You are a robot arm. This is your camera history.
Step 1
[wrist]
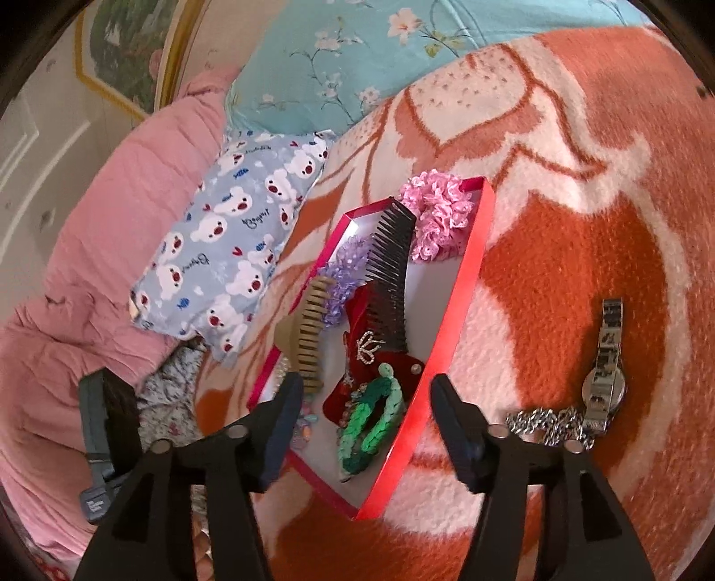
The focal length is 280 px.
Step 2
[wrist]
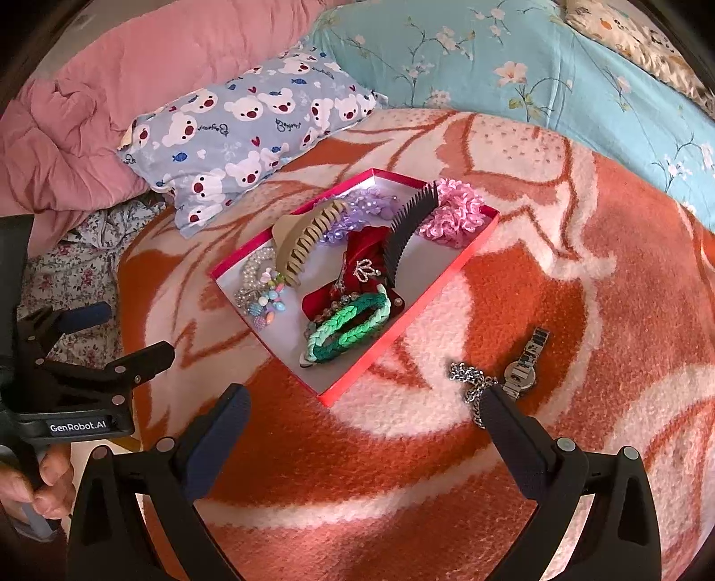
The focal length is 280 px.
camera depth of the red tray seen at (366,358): 206 mm
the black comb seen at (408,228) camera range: 284 mm
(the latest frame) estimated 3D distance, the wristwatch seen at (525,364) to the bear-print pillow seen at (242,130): 549 mm
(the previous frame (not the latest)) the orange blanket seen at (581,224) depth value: 162 mm
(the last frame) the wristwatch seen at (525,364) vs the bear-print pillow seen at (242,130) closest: the wristwatch
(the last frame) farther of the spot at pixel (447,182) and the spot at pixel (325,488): the spot at pixel (447,182)
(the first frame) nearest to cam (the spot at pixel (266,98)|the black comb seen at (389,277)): the black comb seen at (389,277)
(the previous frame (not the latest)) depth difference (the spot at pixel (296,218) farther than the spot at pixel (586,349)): 441 mm
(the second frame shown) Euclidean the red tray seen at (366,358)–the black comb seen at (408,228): 153 mm
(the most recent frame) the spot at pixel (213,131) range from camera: 364 mm
